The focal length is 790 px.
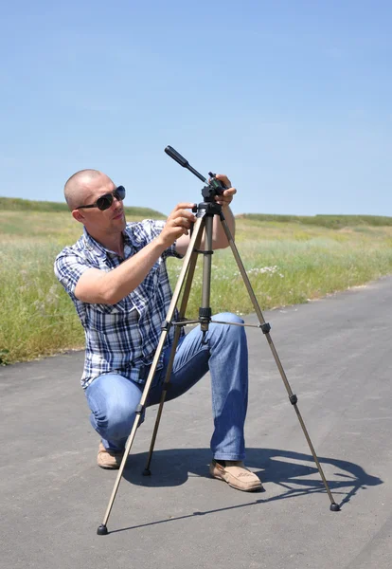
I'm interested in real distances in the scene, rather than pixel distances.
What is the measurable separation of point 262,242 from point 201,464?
26414mm

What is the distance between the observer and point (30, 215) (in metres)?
67.1

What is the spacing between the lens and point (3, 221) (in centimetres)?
6072

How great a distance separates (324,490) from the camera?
3.67m

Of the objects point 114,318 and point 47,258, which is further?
point 47,258

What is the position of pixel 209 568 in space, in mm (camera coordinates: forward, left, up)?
(2807, -49, -1012)

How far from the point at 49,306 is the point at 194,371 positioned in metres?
4.58

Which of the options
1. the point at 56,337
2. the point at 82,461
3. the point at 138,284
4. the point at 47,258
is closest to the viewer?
the point at 138,284

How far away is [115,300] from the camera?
346 centimetres

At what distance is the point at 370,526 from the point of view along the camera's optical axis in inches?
127

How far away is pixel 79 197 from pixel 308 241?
31616 mm

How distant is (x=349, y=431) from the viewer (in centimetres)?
473

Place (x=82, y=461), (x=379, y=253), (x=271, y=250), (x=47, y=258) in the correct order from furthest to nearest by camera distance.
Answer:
(x=379, y=253) → (x=271, y=250) → (x=47, y=258) → (x=82, y=461)

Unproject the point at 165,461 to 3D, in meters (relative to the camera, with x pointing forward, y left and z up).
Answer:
(4.12, 0.16, -0.93)

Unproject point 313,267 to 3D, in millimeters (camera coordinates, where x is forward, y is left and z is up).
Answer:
(16734, -2509, 353)

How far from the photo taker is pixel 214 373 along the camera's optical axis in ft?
12.2

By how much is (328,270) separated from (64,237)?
51.6 feet

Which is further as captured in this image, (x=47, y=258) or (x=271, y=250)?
(x=271, y=250)

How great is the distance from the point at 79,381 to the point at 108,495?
2.62 metres

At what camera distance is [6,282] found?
8.97 meters

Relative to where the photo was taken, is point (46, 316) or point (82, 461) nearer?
point (82, 461)

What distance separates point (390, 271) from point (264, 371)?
16290 millimetres

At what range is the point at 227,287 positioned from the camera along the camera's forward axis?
1171cm
